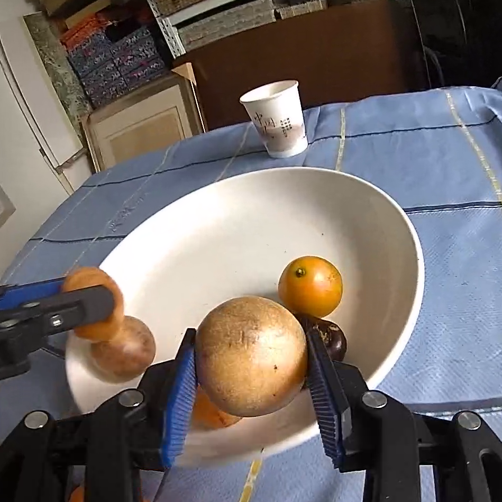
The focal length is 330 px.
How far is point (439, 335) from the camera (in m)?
0.164
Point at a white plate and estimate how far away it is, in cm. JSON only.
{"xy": [226, 239], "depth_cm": 29.4}
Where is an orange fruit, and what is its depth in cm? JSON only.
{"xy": [311, 282], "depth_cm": 17.6}
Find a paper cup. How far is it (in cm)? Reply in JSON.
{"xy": [273, 106], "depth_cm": 34.5}
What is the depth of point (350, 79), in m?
1.007
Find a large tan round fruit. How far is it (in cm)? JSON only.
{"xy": [250, 342], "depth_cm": 10.6}
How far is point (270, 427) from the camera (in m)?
0.134
